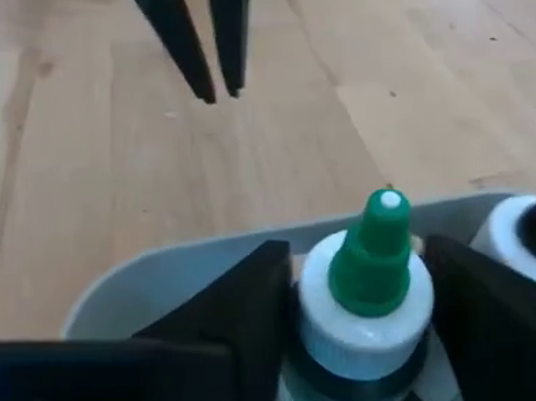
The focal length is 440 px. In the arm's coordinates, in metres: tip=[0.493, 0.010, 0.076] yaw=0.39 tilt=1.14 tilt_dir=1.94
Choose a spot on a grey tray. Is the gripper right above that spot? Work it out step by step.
Grey tray: at (192, 262)
Spot straight below the gripper: (335, 378)
Error right in the image ≈ -0.043 m
Error up in the image ≈ 0.001 m
Image right, in the arm's axes = (cos(yaw), sin(yaw)) = (cos(0.39), sin(0.39)) = (0.925, 0.380)
Image up, in the arm's axes = (-sin(yaw), cos(yaw)) = (-0.380, 0.925)
Move = error right × image right + error up × image up = -0.043 × (0.925, 0.380) + 0.001 × (-0.380, 0.925) = (-0.040, -0.015) m
Target = tip + move = (0.493, 0.010) + (-0.040, -0.015) = (0.453, -0.005) m
Length of the move = √((-0.040)² + (-0.015)²) = 0.043 m
Lined up (within 0.02 m)? 0.043 ≥ 0.02, so no
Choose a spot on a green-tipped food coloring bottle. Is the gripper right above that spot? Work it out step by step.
Green-tipped food coloring bottle: at (377, 268)
Spot straight below the gripper: (335, 378)
Error right in the image ≈ -0.002 m
Error up in the image ≈ -0.022 m, ignoring height (the point only appears above the landing spot because of the viewpoint)
Image right, in the arm's axes = (cos(yaw), sin(yaw)) = (cos(0.39), sin(0.39)) = (0.925, 0.380)
Image up, in the arm's axes = (-sin(yaw), cos(yaw)) = (-0.380, 0.925)
Move = error right × image right + error up × image up = -0.002 × (0.925, 0.380) + (-0.022) × (-0.380, 0.925) = (0.007, -0.021) m
Target = tip + move = (0.493, 0.010) + (0.007, -0.021) = (0.500, -0.011) m
Length of the move = √(0.007² + (-0.021)²) = 0.022 m
Lined up (within 0.02 m)? 0.022 ≥ 0.02, so no
